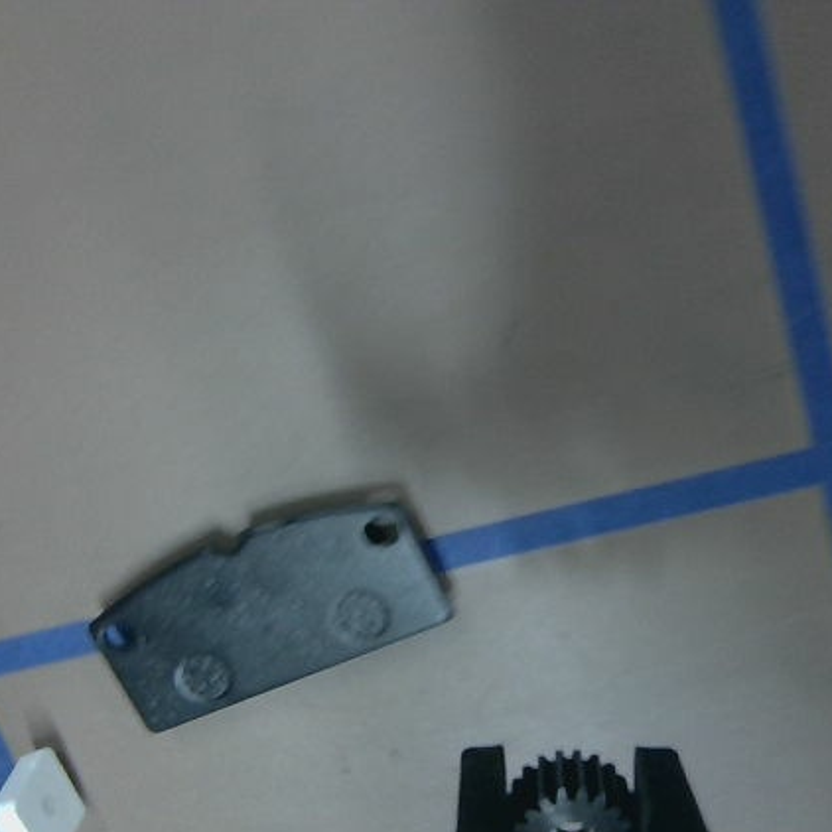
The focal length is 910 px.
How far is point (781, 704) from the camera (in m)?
0.248
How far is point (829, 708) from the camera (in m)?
0.248
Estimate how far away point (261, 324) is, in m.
0.223
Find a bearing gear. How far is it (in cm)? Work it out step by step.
Position in the image: (574, 803)
Edges: (517, 825), (629, 825)
Size in the image = 629 − 517 = 112 px
True size ≈ 1.6 cm
Depth = focal length × true size ÷ size in the image = 910 × 1.6 ÷ 112 = 13.0 cm
